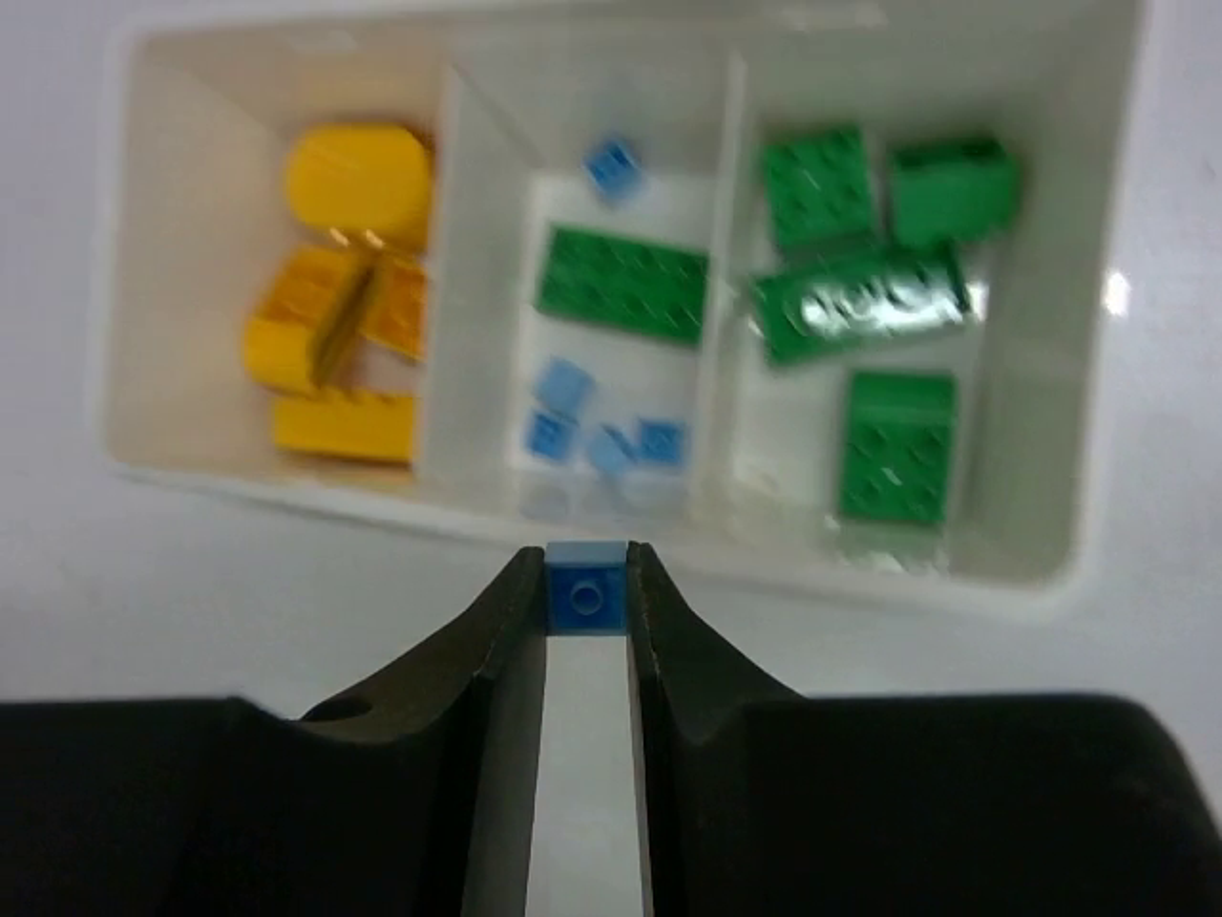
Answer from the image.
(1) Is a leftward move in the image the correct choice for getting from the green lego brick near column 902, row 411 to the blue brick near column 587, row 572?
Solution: Yes
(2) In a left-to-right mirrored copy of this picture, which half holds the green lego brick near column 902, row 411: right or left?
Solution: Left
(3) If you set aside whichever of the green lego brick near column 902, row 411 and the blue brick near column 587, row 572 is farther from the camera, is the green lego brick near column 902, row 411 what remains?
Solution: No
